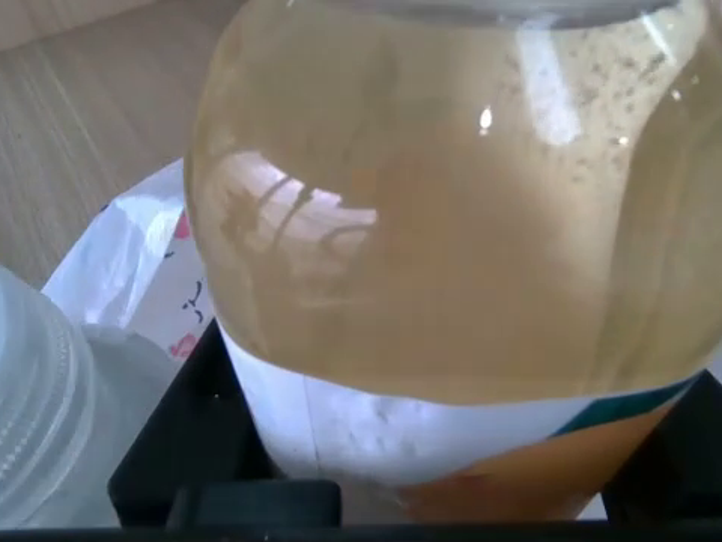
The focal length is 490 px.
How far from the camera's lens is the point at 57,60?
0.394 m

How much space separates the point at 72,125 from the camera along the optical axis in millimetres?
343

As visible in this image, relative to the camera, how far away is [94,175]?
1.024 feet

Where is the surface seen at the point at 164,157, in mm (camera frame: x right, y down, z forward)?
(-126, -73, 318)

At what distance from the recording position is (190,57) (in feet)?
1.259

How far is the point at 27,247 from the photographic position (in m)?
0.280

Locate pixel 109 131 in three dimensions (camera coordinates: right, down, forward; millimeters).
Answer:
(-171, -95, 336)

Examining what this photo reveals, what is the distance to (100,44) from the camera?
404mm

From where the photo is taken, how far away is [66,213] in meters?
0.294

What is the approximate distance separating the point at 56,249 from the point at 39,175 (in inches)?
2.71

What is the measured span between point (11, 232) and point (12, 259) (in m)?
0.022

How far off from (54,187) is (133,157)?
4.9 centimetres

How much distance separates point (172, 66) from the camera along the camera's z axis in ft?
1.241

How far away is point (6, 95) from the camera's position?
370 mm

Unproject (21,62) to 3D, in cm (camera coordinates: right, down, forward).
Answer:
(-27.1, -16.7, 39.6)
